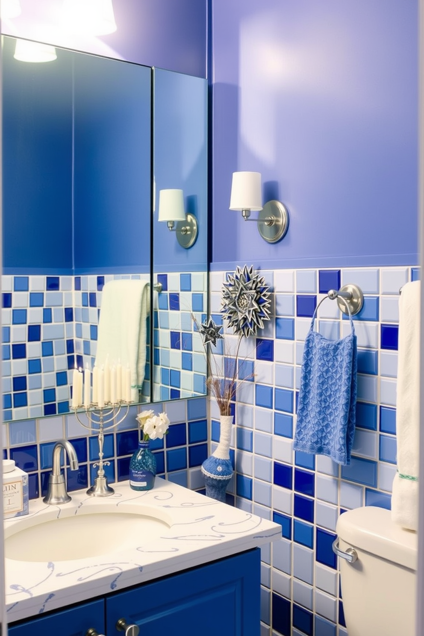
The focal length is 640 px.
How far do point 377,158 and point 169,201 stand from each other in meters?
0.70

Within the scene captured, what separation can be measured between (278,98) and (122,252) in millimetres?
644

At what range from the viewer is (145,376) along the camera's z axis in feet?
6.51

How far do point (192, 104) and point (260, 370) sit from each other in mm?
879

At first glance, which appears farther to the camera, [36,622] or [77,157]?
[77,157]

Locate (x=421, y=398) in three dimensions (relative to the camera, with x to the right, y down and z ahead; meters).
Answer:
(0.19, 0.07, 0.58)

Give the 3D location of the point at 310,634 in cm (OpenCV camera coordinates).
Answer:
(28, 89, 179)

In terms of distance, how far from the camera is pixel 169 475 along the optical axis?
6.64ft

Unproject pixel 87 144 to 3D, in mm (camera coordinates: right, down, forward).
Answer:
(-354, -495, 1814)

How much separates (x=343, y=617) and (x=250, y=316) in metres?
0.86

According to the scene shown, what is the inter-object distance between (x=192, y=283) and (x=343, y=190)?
617mm

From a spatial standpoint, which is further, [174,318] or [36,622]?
[174,318]

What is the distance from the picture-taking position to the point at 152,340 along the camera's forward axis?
200cm

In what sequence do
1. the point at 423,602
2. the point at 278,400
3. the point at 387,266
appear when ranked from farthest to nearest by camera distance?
the point at 278,400, the point at 387,266, the point at 423,602

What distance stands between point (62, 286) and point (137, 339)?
0.30 meters

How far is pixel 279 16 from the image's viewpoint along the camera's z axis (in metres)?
1.84

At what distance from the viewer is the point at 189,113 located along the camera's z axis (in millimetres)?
2037

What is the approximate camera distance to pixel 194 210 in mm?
2068

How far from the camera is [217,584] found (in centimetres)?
148

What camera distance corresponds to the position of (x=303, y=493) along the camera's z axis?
70.8 inches

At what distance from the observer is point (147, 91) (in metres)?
1.95

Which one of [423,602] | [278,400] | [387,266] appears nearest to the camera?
[423,602]

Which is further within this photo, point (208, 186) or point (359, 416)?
point (208, 186)
